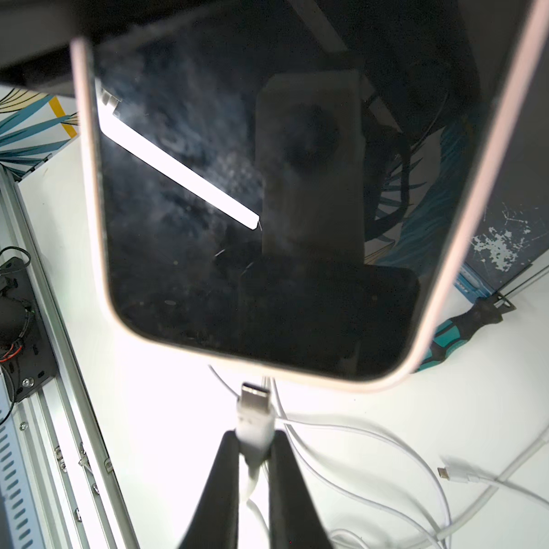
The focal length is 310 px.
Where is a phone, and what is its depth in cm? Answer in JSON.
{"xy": [234, 143], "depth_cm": 6.6}
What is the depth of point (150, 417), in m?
0.373
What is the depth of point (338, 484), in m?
0.310
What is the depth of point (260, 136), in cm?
6.3
